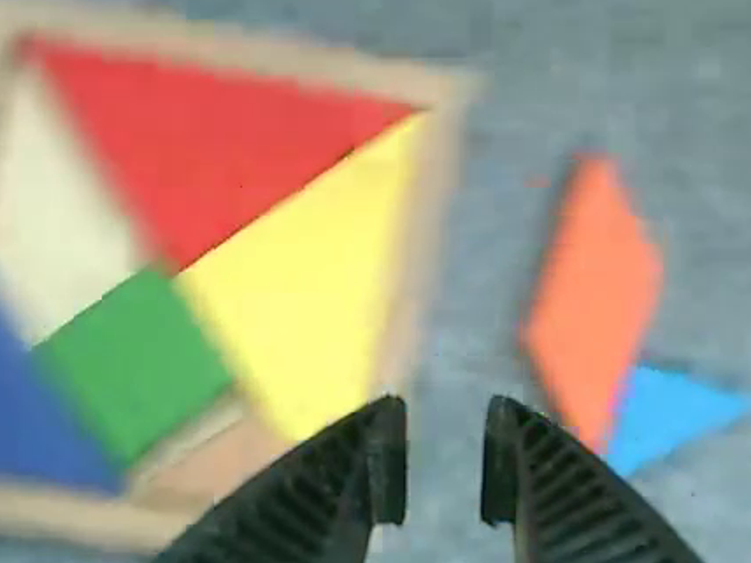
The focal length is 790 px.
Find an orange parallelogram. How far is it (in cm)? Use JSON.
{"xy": [599, 292], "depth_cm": 19.6}
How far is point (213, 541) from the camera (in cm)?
9.0
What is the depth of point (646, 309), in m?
0.201
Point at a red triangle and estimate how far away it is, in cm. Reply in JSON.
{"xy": [209, 141], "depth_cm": 19.1}
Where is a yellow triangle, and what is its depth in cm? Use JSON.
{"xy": [318, 299], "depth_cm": 19.2}
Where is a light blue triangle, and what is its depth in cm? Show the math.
Location: (678, 409)
Edges: (650, 365), (688, 440)
Size in the image = √((688 − 650)² + (440 − 365)²) = 84 px
Real size ≈ 2.1 cm
Distance from the camera = focal length × real size ÷ size in the image = 790 × 2.1 ÷ 84 = 19.8 cm
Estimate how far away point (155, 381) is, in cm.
18.9
